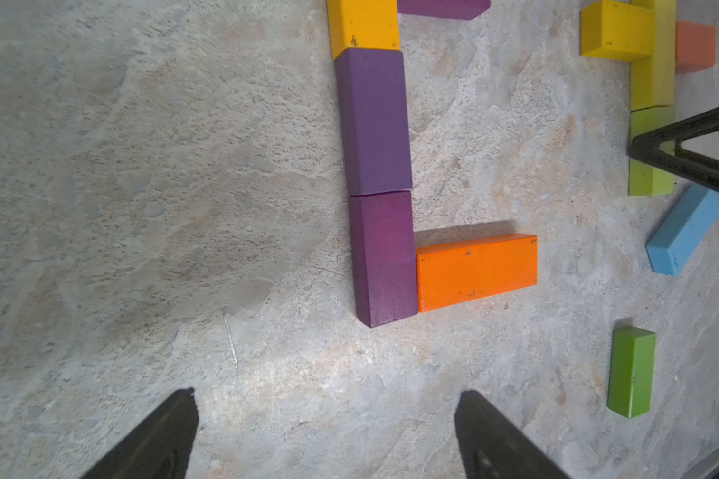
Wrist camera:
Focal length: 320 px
Query: The lime block vs the purple blocks, which is nearer the lens?
Result: purple blocks
Query: Is one of the purple blocks small enough across to fit a 1.4 centimetres opening? Return a boolean.
Result: False
